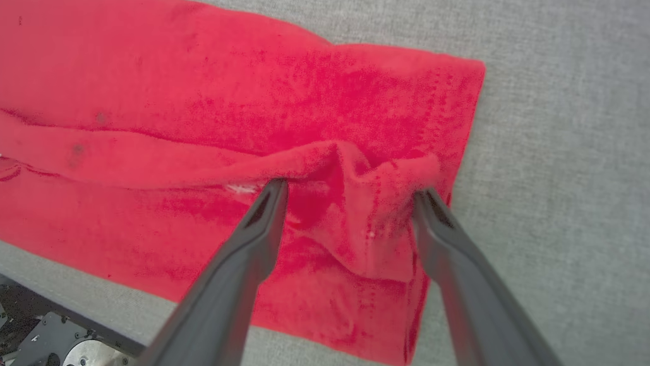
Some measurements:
> Which is farther away in this picture, the point at x=215, y=58 or the point at x=394, y=72?
Checking the point at x=215, y=58 against the point at x=394, y=72, the farther from the camera turns out to be the point at x=215, y=58.
> Is the gap between the camera and the point at x=73, y=216 smaller than 70 mm?
No.
> How far from the camera would you say the point at x=388, y=32 is?
The estimated depth of the point at x=388, y=32 from the camera is 131 mm.
> Find the depth of the point at x=630, y=293.
Seen from the camera, the point at x=630, y=293 lies at a depth of 110 mm.
> How far back from the lens is the point at x=486, y=157?
The point at x=486, y=157 lies at roughly 121 mm from the camera.
> Report the depth value at the point at x=287, y=89.
The point at x=287, y=89 is at a depth of 132 mm.
